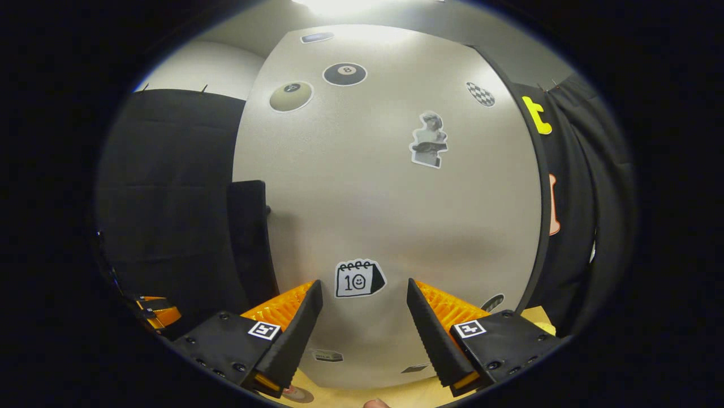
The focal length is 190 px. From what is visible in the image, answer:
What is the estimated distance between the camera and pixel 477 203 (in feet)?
0.479

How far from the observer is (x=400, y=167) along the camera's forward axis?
0.468 feet

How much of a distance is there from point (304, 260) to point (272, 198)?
0.065 m

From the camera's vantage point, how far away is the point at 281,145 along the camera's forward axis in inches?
5.45

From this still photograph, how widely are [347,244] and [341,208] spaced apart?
0.108 feet

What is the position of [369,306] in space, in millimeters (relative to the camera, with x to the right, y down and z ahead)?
(6, 102, 143)

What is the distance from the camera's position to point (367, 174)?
0.464 ft

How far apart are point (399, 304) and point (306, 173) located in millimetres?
154

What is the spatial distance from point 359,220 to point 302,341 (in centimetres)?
10.8

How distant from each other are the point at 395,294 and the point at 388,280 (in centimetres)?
1.8

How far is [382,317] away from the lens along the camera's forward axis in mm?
144

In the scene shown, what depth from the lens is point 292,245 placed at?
139mm

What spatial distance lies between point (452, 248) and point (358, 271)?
8.6 centimetres

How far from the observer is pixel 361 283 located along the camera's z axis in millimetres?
142

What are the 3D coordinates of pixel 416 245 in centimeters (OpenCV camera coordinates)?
(4.4, 3.5, 14.4)

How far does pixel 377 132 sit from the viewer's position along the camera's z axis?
0.465 feet

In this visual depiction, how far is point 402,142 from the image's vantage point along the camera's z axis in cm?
14.3

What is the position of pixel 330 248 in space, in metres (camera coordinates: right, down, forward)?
(-0.027, 0.036, 0.141)
